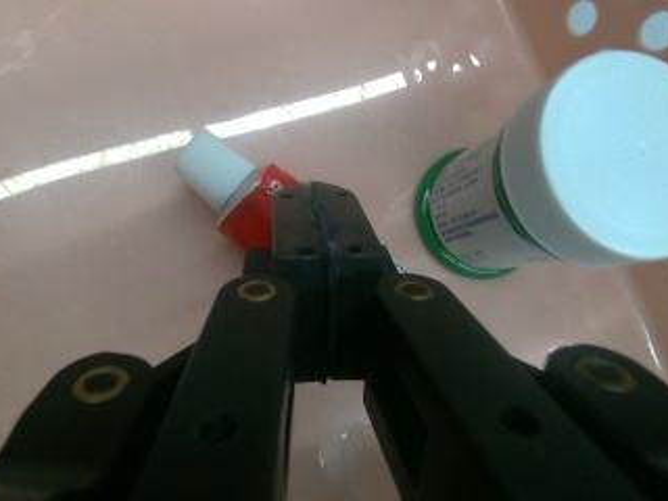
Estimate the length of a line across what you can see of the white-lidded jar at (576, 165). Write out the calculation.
Physical size ≈ 3.6 cm
Edge pixels: (571, 65), (581, 261)
Apparent size = √((581 − 571)² + (261 − 65)²) = 196 px
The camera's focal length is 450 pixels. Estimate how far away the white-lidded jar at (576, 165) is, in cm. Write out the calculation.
Depth = focal length × physical size ÷ apparent size = 450 × 3.6 ÷ 196 = 8.3 cm
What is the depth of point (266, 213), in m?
0.10
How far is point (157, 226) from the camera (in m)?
0.12
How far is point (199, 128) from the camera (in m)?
0.13
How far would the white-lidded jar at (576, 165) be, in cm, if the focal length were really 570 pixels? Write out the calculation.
Depth = focal length × physical size ÷ apparent size = 570 × 3.6 ÷ 196 = 10.5 cm
